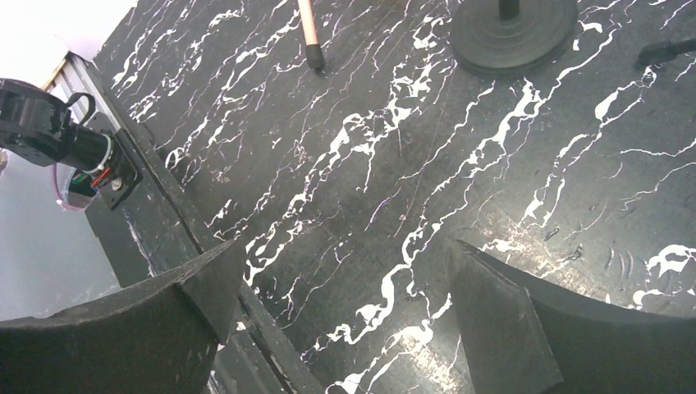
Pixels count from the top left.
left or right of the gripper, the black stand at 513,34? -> Right
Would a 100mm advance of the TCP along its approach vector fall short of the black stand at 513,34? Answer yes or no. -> Yes
